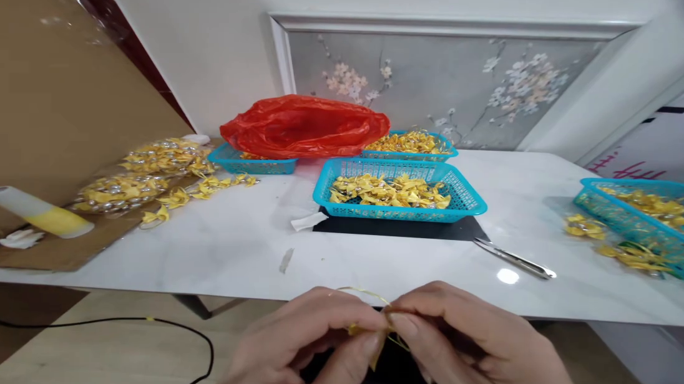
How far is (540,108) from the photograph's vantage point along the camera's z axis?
0.556 m

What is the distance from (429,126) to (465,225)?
44.0 centimetres

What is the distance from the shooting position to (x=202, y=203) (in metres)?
0.389

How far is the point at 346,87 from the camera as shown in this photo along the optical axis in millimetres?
553

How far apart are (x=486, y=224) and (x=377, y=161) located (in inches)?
10.75

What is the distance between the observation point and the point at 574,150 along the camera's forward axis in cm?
63.0

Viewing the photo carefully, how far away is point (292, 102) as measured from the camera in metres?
0.447

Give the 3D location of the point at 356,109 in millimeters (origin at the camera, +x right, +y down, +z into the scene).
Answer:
(32, -252, 469)

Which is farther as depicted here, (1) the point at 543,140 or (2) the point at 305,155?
(1) the point at 543,140

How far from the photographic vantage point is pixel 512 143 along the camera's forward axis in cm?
64.6

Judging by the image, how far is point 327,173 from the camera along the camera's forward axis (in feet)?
1.295

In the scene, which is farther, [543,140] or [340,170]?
[543,140]

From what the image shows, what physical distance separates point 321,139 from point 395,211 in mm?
257

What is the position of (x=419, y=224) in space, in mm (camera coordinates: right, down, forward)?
(139, 78, 351)

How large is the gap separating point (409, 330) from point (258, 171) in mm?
478

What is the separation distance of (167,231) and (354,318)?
0.373 metres

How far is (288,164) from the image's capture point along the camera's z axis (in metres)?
0.472

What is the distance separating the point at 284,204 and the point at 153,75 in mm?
604

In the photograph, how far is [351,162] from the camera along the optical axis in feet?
1.528

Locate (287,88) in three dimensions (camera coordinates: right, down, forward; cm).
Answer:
(-14.7, -37.4, 55.7)
